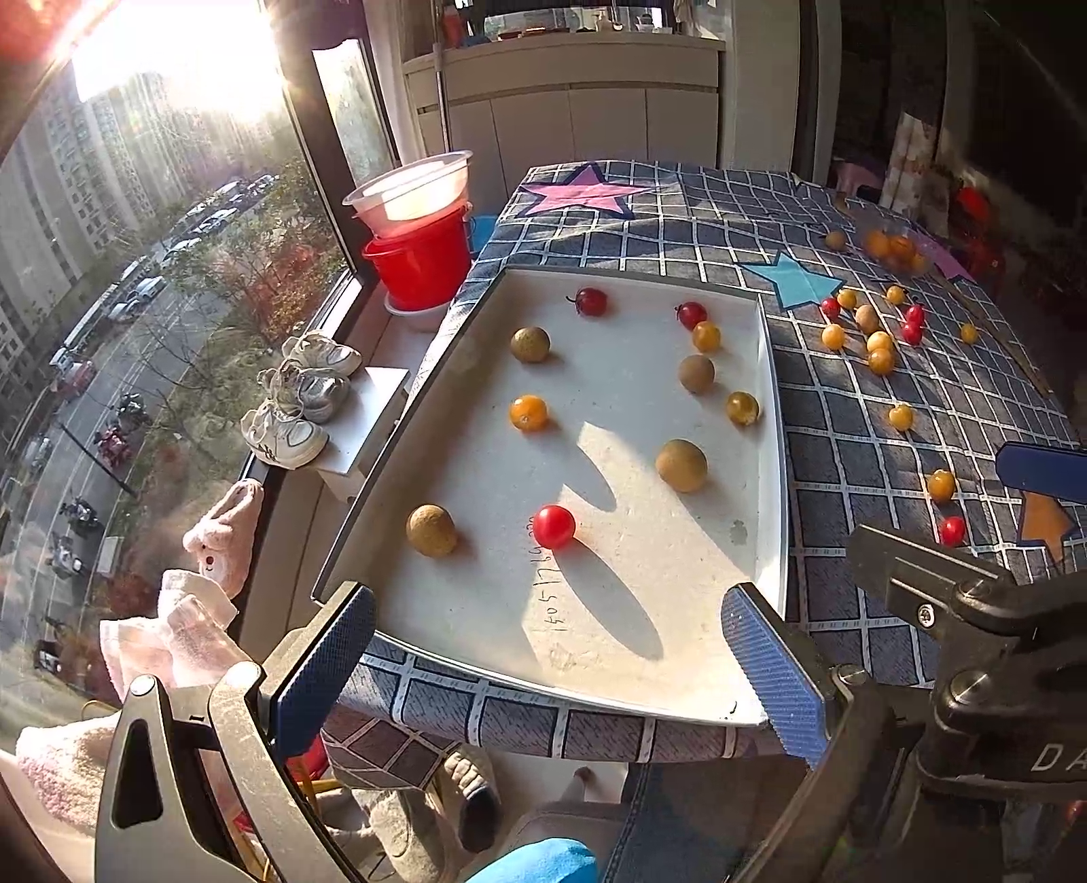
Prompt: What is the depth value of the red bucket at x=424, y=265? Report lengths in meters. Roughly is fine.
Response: approx. 1.07 m

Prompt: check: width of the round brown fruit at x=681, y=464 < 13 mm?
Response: no

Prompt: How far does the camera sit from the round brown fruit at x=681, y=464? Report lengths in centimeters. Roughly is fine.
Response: approx. 21 cm

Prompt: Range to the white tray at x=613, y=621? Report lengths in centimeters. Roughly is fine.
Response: approx. 19 cm

